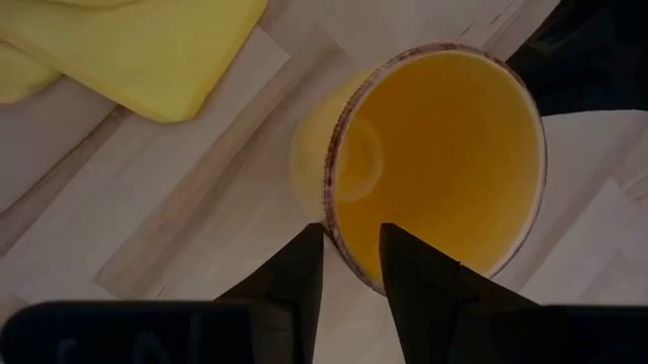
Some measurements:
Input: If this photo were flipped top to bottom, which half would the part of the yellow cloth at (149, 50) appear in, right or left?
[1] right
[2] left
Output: [2]
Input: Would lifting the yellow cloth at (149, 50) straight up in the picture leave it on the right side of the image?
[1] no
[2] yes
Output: [1]
